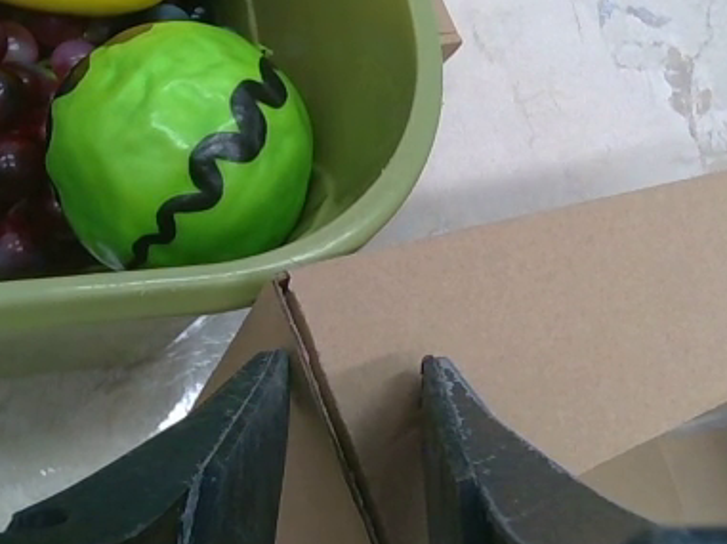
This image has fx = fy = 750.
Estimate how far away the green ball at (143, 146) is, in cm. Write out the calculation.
Real span ≈ 7.7 cm
Opposite edges: (47, 155), (311, 131)
Span in pixels = √((311 - 47)² + (155 - 131)²) = 265 px
Distance from the camera = focal length × real span / span in pixels = 750 × 7.7 / 265 = 21.8 cm
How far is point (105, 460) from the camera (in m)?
0.29
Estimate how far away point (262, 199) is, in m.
0.22
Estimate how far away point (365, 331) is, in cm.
14.7
